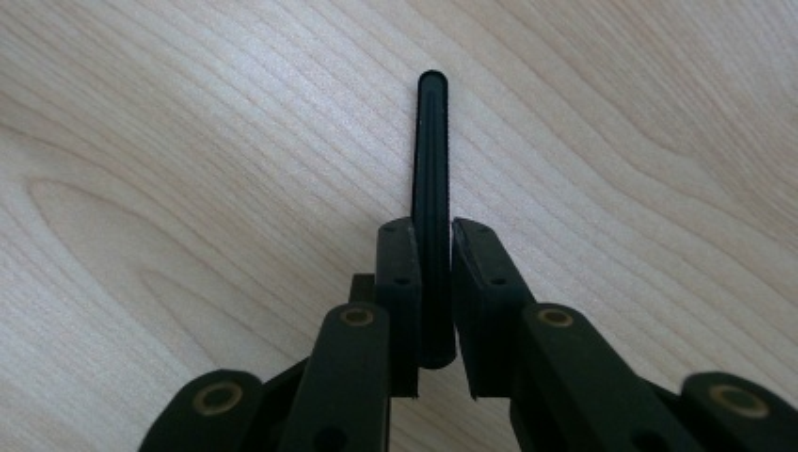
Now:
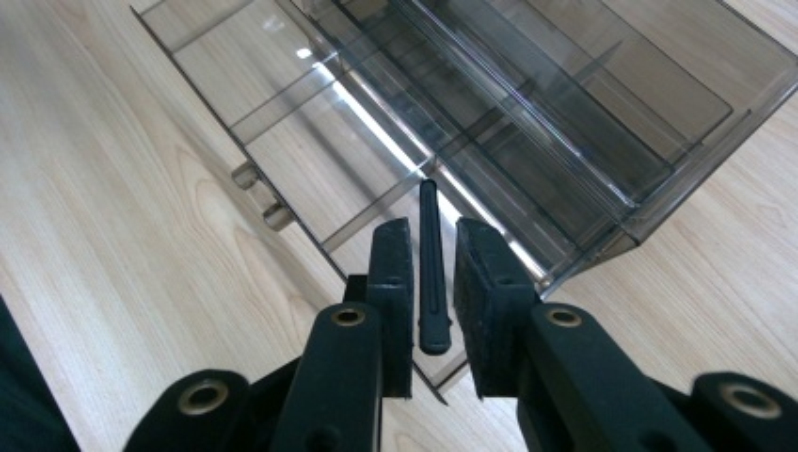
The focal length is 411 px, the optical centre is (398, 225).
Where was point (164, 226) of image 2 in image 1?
out of view
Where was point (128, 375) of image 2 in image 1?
out of view
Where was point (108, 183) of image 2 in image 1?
out of view
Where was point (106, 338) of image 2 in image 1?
out of view
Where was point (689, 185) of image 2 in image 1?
out of view
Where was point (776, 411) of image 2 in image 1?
on the gripper
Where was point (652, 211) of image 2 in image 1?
out of view
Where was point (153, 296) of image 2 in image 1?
out of view
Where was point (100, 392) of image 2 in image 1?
out of view
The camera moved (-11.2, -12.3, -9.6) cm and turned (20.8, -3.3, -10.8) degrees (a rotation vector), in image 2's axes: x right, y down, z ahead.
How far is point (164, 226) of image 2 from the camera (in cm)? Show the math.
Match in image 1: out of view, so can't triangulate
Estimated depth ≈ 25.4 cm
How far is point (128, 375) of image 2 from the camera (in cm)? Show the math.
Match in image 1: out of view, so can't triangulate
Estimated depth ≈ 22.5 cm
